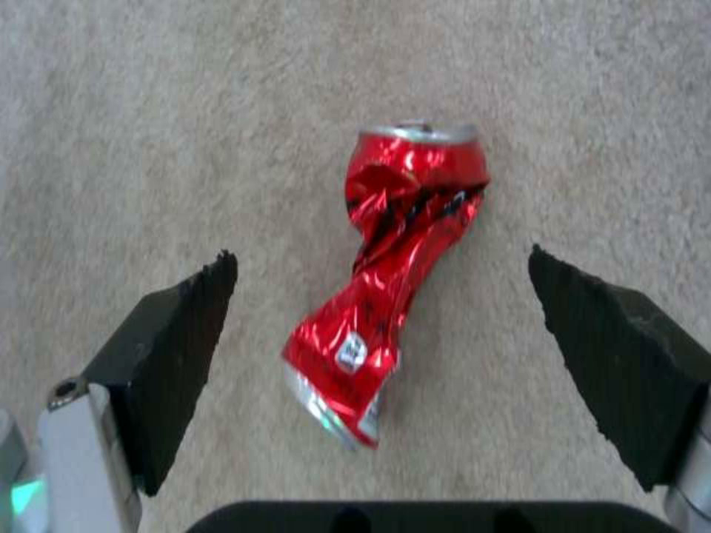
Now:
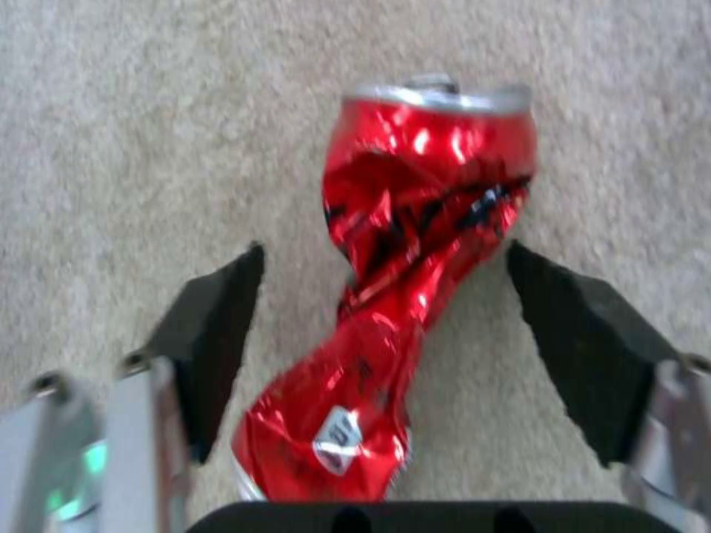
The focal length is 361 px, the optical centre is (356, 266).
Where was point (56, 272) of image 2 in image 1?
[145, 257]
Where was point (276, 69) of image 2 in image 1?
[314, 112]
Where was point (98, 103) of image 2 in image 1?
[183, 134]
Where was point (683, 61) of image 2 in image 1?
[587, 112]
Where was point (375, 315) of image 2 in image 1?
[377, 273]
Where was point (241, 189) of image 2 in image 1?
[286, 196]
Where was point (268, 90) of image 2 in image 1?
[308, 126]
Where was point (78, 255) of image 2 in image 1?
[162, 244]
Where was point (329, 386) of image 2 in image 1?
[345, 318]
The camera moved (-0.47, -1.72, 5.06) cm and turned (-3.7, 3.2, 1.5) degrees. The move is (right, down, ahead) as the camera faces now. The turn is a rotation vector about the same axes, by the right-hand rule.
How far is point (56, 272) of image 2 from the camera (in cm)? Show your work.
In image 1: (145, 257)
Lens distortion: small
Corrected for the turn = (145, 257) rotated by (3.7, -3.2, -1.5) degrees = (116, 239)
Parallax in x = 116 - 56 = 60 px
Pixels from centre = 116 - 356 = -240 px
Depth = (focal length * move right - pixels from centre * move ahead) / parallax = (361 * (-0.47) - (-240) * 5.06) / 60 = (-169.67 - (-1214.4)) / 60 = 1044.73 / 60 = 17.4 cm
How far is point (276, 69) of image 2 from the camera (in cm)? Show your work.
In image 1: (314, 112)
Lens distortion: small, but non-square pixels can throw off triangulation
Depth by eye ≈ 13.7 cm
